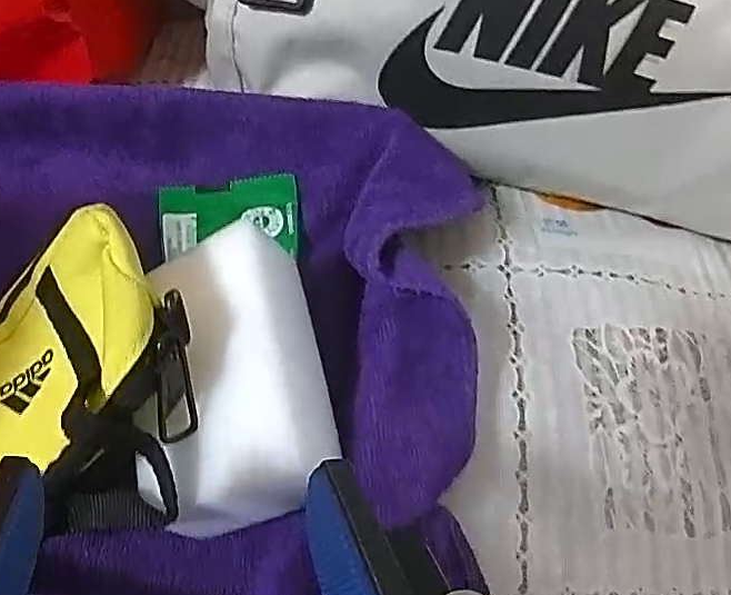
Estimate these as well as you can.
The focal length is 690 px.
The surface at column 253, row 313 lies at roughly 0.181 meters from the camera.
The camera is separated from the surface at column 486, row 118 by 0.255 meters.
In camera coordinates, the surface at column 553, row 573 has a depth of 0.194 meters.
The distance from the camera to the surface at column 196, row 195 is 0.267 meters.
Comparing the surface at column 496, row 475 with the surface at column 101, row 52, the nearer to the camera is the surface at column 496, row 475.
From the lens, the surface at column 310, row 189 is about 0.266 meters away.
